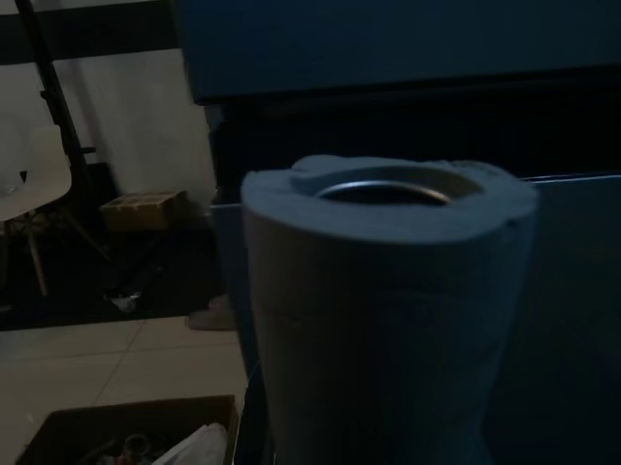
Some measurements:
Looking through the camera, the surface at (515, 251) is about 3.2 in away.
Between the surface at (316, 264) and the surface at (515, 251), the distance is 1.7 in.
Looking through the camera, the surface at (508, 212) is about 3.0 in away.
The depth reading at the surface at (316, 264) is 3.8 in.
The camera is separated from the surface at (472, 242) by 2.8 in.
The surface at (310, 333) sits 4.1 in from the camera.
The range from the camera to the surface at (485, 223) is 2.8 in.
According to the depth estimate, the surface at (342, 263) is 3.7 in from the camera.
